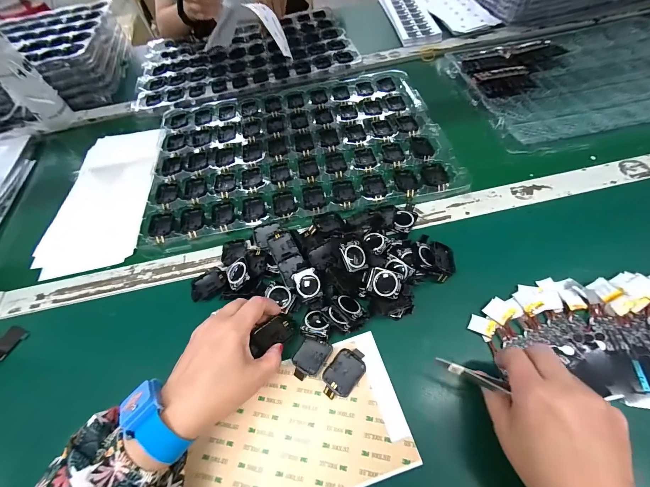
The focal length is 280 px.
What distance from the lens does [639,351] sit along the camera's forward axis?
0.911ft

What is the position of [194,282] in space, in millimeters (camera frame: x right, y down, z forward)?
(-167, 50, 364)

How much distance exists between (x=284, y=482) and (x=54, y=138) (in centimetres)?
78.0

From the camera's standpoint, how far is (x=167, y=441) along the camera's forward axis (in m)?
0.209

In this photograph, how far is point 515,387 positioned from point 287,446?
207mm

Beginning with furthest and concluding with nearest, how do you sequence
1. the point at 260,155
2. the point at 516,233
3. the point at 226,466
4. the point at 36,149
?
the point at 36,149 → the point at 260,155 → the point at 516,233 → the point at 226,466

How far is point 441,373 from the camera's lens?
296mm

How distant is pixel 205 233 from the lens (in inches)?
16.27

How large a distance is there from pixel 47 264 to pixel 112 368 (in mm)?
190

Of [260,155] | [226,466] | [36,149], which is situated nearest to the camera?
[226,466]

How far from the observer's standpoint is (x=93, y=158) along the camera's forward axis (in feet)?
1.792

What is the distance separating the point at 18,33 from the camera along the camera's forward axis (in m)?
0.627

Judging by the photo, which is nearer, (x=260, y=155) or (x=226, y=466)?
(x=226, y=466)

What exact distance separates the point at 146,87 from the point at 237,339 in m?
0.643

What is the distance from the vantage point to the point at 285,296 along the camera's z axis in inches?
13.56

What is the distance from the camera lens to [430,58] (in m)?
0.634

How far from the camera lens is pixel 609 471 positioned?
188 millimetres

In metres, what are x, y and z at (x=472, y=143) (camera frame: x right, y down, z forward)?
(0.261, -0.177, 0.502)

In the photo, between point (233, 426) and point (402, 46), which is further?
point (402, 46)

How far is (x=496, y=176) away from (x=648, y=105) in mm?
314

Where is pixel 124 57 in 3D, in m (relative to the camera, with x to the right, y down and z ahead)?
(-0.507, -0.471, 0.720)

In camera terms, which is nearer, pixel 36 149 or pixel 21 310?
pixel 21 310

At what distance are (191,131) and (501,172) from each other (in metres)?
0.553
